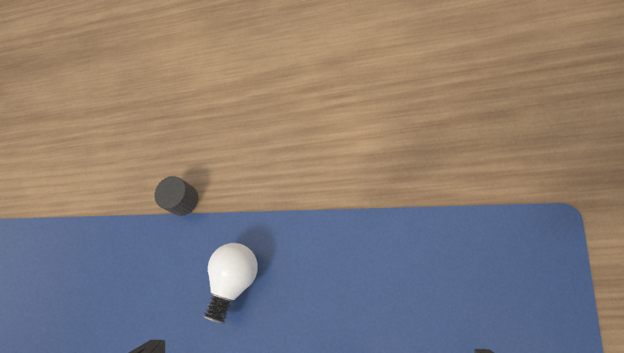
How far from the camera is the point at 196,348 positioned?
278 millimetres

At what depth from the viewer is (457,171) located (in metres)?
0.275

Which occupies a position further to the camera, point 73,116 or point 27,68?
point 27,68

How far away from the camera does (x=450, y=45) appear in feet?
0.998

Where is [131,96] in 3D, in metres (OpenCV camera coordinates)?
(-0.141, -0.062, 0.363)

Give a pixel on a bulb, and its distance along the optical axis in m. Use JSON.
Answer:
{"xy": [229, 278], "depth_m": 0.260}

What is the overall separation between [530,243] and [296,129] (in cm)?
15.8

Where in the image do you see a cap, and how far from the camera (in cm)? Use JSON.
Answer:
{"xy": [176, 195], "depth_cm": 29.8}

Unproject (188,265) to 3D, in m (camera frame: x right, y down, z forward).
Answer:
(-0.079, 0.057, 0.298)

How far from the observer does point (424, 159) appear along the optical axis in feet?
0.927

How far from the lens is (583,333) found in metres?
0.229

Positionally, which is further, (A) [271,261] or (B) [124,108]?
(B) [124,108]

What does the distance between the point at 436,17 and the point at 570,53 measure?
0.086 m

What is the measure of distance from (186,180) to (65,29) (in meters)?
0.205

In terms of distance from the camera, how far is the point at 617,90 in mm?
266

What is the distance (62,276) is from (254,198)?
146mm

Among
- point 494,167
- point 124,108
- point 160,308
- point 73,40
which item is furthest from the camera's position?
point 73,40

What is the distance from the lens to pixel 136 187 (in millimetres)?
332

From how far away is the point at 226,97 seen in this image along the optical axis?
13.32 inches
